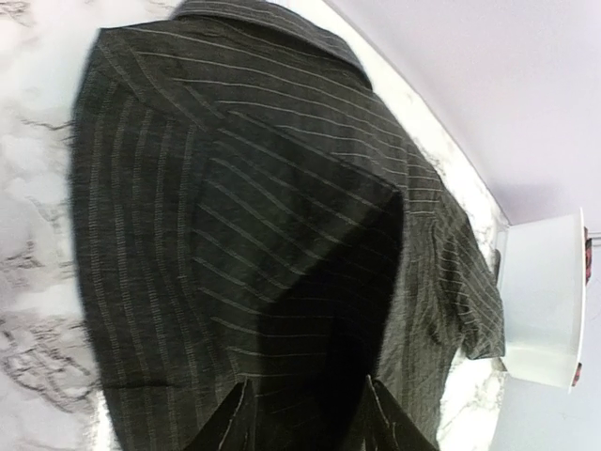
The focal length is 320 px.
Which direction along each gripper axis, and how far, to get the fingertips on the cloth located at (236,188), in centimetres? Return JSON. Use signs: + is left and up and forward. Answer: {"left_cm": 3.7, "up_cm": 4.1, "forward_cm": 9.1}
